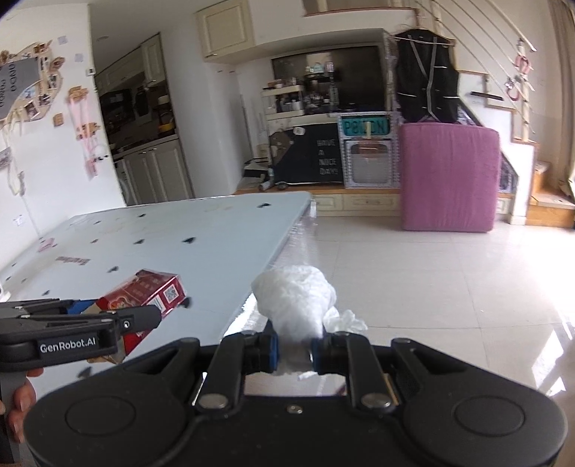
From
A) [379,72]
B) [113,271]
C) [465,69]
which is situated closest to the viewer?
[113,271]

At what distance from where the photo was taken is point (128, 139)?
317.2 centimetres

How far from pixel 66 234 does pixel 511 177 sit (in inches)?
106.55

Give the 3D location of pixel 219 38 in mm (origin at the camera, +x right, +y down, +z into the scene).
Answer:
(-552, -1575, 1792)

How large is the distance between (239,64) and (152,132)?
1422mm

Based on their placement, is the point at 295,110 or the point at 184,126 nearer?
the point at 295,110

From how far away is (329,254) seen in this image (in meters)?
1.814

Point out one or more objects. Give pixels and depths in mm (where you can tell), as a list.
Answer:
- crumpled white tissue [295,303]
- pink mattress [450,176]: 1610 mm

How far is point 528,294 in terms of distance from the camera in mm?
1086

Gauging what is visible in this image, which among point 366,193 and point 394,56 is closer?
point 394,56

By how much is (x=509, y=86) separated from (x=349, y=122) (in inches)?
50.97

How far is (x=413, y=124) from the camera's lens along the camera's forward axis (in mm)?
1596

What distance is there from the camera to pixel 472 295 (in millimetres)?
1215

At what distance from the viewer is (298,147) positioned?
2206mm

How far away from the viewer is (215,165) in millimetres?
2425

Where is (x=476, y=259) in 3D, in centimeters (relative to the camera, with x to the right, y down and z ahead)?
(119.6, 14.8, 146.8)

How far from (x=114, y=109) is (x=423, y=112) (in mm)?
3548

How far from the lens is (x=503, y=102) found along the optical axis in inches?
54.15
